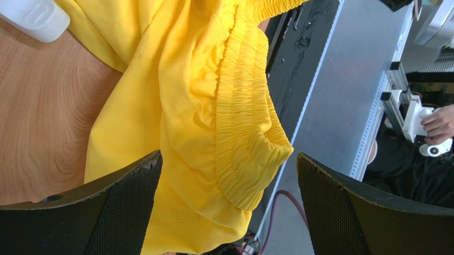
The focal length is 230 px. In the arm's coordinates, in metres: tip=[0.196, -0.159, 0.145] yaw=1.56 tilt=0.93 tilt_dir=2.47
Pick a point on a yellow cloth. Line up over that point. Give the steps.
Yellow cloth: at (188, 108)
Where the gripper would land: (199, 147)
Gap right in the picture ≈ -0.002 m
Gap up in the picture ≈ 0.029 m
Picture right, in the arm's axes = (cos(yaw), sin(yaw)) = (cos(1.56), sin(1.56)) = (0.011, 1.000)
Picture up, in the arm's axes = (-sin(yaw), cos(yaw)) = (-1.000, 0.011)
Move = gap right × picture right + gap up × picture up = -0.002 × (0.011, 1.000) + 0.029 × (-1.000, 0.011) = (-0.029, -0.002) m
Goal = tip + move = (0.196, -0.159) + (-0.029, -0.002) = (0.167, -0.161) m
Length of the move = √((-0.029)² + (-0.002)²) = 0.029 m
Lined up already (within 0.02 m)? 0.029 ≥ 0.02, so no
